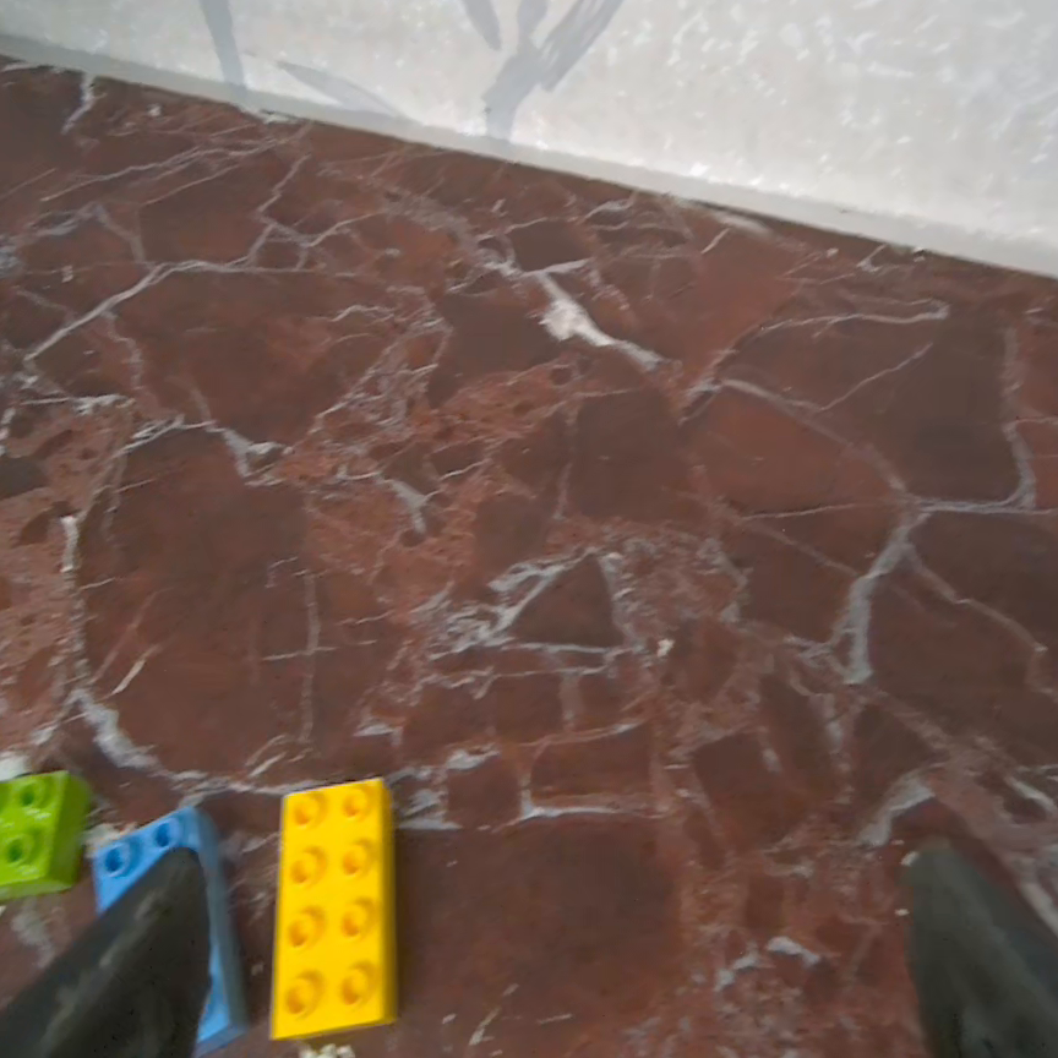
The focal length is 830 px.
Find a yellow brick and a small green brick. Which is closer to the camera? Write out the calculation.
Yellow brick: at (331, 975), depth ~ 24.7 cm
Small green brick: at (21, 822), depth ~ 27.8 cm
Comparison: 24.7 < 27.8
Closer: yellow brick
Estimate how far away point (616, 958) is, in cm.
26.2
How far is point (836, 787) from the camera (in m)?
0.29
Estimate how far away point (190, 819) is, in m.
0.28
